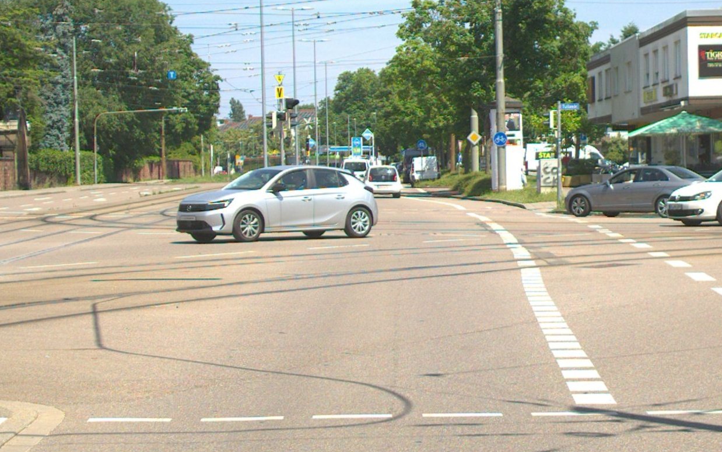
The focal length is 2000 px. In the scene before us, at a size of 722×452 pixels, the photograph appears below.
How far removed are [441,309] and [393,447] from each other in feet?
31.1

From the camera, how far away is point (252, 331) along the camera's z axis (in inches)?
709

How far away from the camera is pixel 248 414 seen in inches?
480

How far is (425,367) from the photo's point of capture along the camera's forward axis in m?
14.8

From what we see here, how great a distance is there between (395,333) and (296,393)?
4.49 m

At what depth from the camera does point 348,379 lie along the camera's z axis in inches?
554

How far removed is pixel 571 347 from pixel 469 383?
2603 millimetres

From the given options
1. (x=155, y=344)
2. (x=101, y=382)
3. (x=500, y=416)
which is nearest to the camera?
(x=500, y=416)

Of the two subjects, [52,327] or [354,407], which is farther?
[52,327]

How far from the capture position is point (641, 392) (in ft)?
42.8

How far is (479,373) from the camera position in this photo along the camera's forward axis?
14.3 m

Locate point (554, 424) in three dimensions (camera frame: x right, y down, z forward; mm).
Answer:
(1123, 1141, 11584)

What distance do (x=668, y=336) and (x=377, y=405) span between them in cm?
505

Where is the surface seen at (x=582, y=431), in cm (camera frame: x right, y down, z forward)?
(126, 116, 1131)

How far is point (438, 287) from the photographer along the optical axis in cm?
2379

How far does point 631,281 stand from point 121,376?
1103cm

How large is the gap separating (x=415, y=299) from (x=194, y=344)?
5.44m

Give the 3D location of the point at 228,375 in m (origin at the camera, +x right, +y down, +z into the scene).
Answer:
(-0.96, 1.06, 14.44)

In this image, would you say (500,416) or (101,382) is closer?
(500,416)

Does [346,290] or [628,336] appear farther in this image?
[346,290]

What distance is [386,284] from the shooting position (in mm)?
24486

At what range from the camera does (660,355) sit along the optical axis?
50.6 feet

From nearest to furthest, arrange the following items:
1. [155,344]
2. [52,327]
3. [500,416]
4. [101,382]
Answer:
[500,416], [101,382], [155,344], [52,327]
